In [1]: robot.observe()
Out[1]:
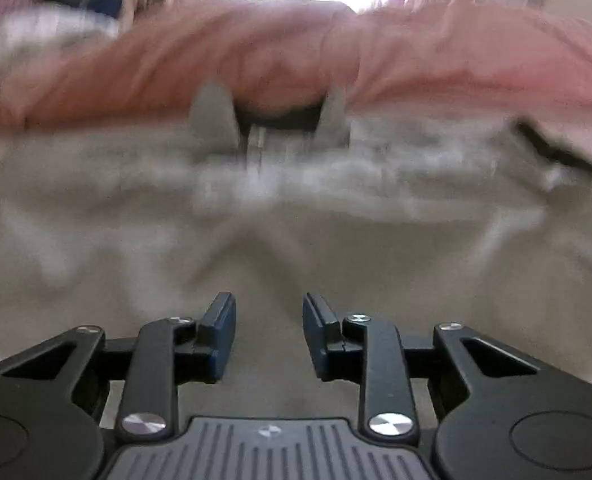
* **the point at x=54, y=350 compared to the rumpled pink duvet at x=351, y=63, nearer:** The point at x=54, y=350
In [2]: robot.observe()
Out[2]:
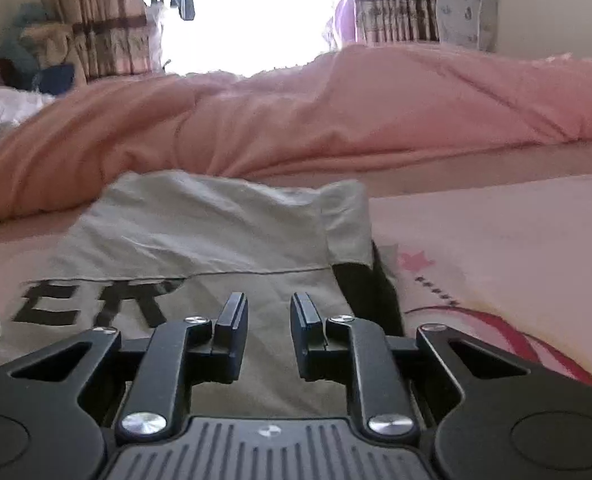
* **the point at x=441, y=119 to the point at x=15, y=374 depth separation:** 566 mm
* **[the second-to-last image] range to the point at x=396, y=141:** 385 mm
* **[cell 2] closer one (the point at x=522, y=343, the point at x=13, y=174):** The point at x=522, y=343
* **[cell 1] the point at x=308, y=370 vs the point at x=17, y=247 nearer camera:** The point at x=308, y=370
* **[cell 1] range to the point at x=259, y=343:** 188 mm
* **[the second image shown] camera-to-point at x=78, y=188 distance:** 581 mm
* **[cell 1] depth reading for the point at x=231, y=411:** 149 mm
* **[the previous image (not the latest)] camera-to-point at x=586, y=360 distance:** 168 mm
